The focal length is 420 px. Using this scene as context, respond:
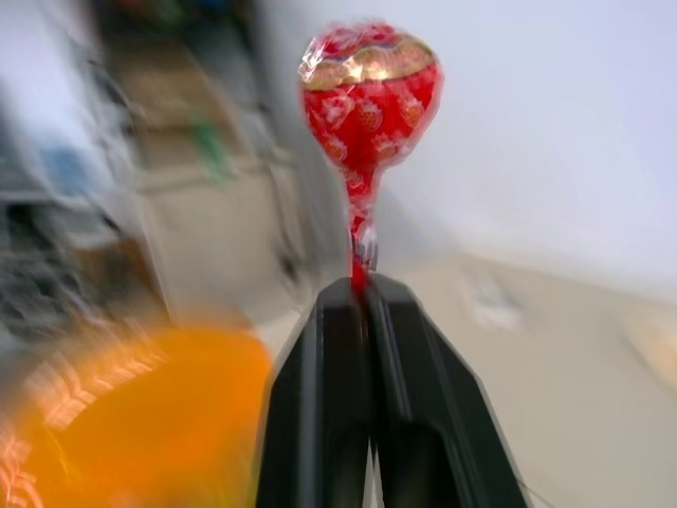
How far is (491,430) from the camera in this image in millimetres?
61

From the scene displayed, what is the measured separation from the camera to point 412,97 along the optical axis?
9.5cm

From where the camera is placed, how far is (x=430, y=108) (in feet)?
0.329

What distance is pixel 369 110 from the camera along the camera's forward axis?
0.093m

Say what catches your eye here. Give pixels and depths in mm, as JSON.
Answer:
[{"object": "red-wrapped lollipop", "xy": [370, 91], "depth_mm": 92}]

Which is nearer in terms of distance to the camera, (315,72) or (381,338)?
(381,338)

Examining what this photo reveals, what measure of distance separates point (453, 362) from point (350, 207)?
0.049m

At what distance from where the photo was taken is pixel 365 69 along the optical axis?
0.305ft

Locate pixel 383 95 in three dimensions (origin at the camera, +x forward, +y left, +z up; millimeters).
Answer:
(92, -11, 35)

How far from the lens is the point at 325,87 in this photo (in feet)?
0.314

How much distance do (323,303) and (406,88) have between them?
5.2cm

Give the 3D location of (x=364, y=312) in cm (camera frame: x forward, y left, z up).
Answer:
(8.0, -0.6, -1.1)

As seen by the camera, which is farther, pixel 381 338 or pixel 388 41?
pixel 388 41

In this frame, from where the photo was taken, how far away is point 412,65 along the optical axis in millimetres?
96

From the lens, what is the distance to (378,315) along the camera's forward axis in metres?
0.075

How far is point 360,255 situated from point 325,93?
39 millimetres

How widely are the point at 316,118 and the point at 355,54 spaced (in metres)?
0.017
